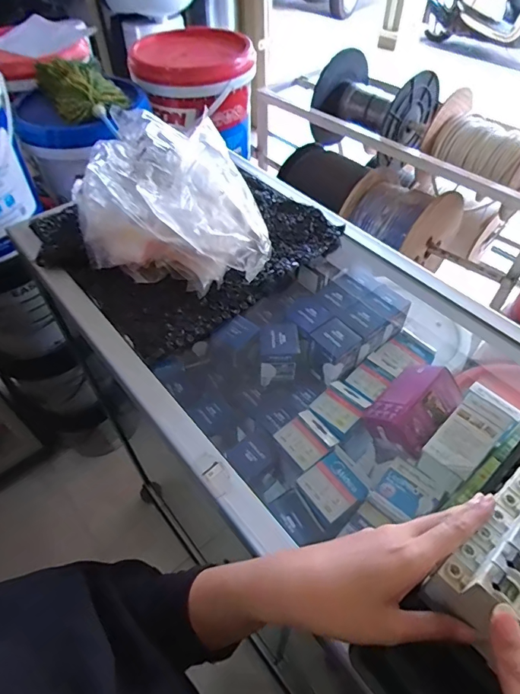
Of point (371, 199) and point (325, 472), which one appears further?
point (371, 199)

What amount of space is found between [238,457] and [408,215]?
0.947 meters

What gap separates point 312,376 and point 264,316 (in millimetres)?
112

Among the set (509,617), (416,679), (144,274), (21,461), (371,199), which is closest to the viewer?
(509,617)

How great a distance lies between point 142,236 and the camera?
1.771 ft

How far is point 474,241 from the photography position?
1807mm

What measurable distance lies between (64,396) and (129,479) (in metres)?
0.501

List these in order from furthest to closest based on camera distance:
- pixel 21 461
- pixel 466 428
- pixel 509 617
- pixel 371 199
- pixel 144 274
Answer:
pixel 21 461
pixel 371 199
pixel 144 274
pixel 466 428
pixel 509 617

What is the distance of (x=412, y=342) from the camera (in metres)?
0.648

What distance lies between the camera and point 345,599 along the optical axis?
255mm

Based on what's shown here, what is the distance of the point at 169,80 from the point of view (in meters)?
1.126

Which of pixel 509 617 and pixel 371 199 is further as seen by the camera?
pixel 371 199

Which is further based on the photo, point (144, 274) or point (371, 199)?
point (371, 199)

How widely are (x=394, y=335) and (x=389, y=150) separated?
888mm

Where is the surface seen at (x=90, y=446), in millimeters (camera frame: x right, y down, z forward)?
(-610, 356, 1553)

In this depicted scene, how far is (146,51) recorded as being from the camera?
3.628 ft

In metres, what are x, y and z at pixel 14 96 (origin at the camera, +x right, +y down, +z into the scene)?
(-0.569, -0.580, 1.002)

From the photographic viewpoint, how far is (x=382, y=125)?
1.329 m

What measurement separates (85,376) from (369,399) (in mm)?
961

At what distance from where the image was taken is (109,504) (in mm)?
1633

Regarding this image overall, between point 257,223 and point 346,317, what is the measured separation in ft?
0.584

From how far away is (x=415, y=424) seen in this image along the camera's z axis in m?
0.527

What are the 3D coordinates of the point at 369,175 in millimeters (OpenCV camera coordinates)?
(333, -523, 1319)
